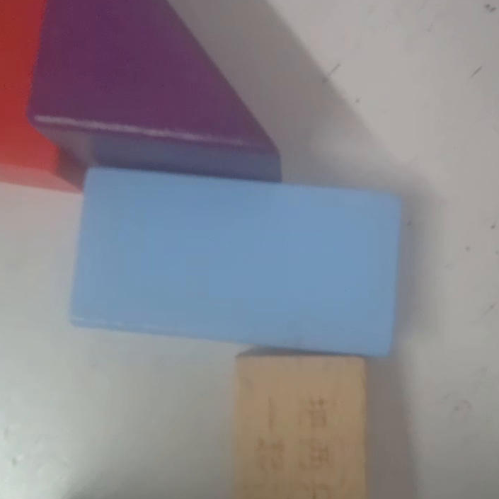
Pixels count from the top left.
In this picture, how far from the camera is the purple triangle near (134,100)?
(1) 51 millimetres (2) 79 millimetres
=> (2)
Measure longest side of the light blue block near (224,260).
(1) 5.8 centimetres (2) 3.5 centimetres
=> (1)
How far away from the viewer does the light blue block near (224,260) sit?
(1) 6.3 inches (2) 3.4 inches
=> (2)
